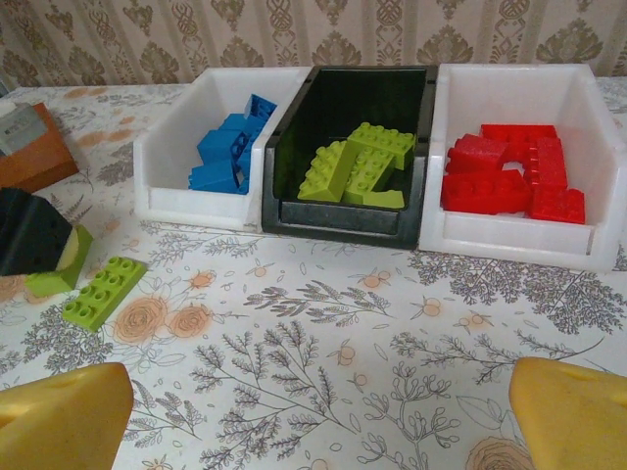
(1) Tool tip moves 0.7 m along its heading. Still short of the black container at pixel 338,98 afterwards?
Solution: No.
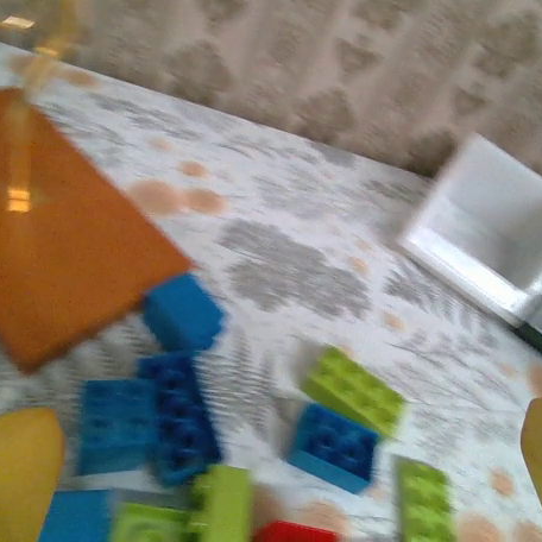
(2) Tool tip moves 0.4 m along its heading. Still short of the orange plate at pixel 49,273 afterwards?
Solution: No.
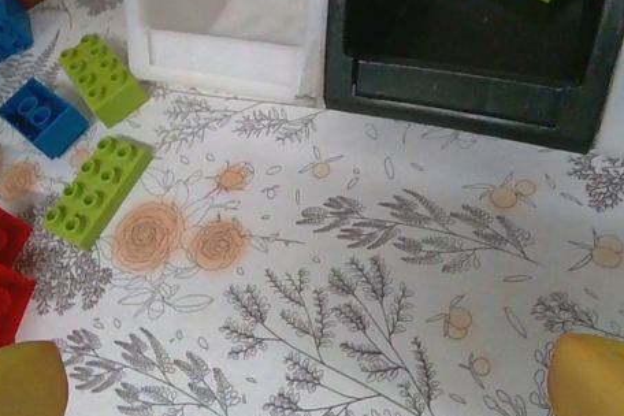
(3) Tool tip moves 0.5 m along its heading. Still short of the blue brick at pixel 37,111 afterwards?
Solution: No.
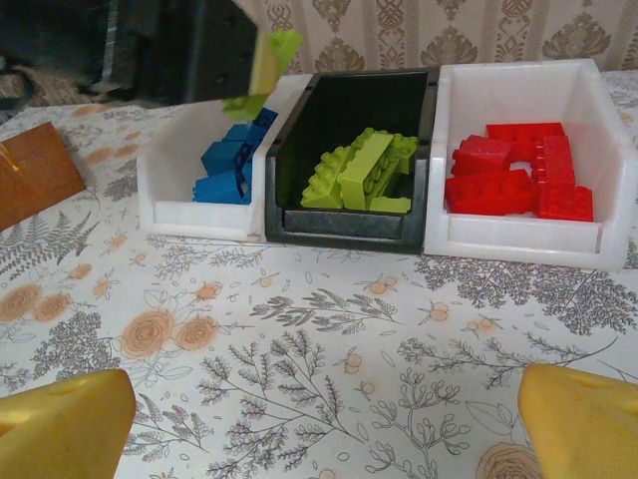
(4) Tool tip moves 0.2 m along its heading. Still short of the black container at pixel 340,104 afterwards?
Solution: Yes.
